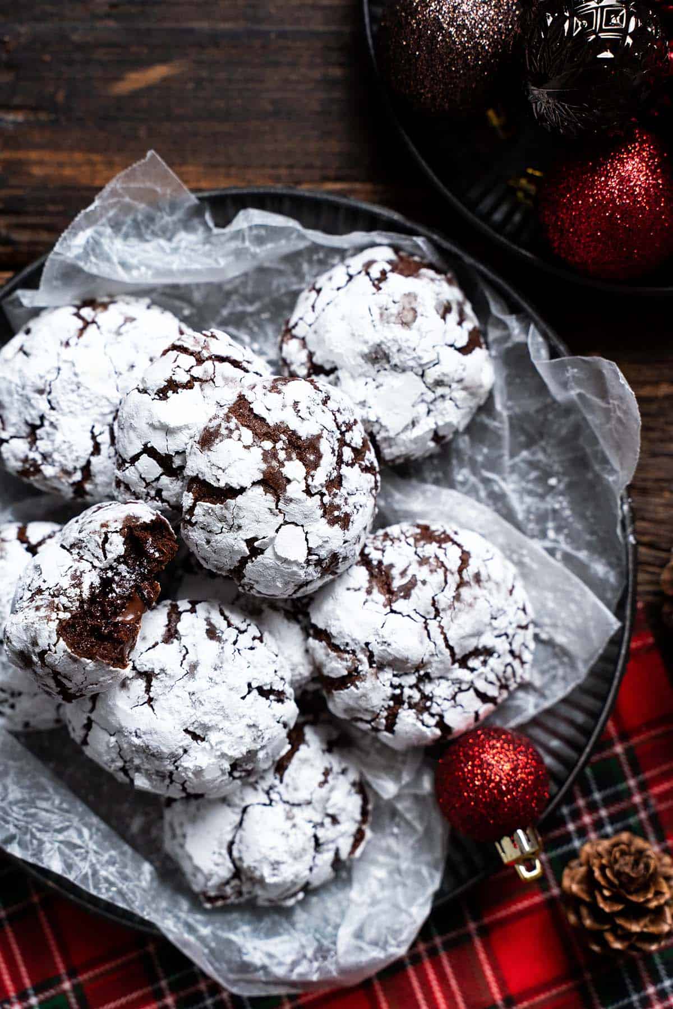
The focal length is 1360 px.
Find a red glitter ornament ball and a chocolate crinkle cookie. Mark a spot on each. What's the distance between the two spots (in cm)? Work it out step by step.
Red glitter ornament ball: pixel (492, 783), depth: about 37.1 cm
Chocolate crinkle cookie: pixel (192, 704), depth: about 35.2 cm
Offset across the image: about 8.3 cm
Depth offset = 37.1 - 35.2 = 1.9 cm
Distance = sqrt(offset across the image^2 + depth offset^2) = sqrt(8.3^2 + 1.9^2) = 8.5 cm
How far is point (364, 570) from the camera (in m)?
0.37
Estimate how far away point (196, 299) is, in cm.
41.2
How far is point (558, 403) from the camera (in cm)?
41.0
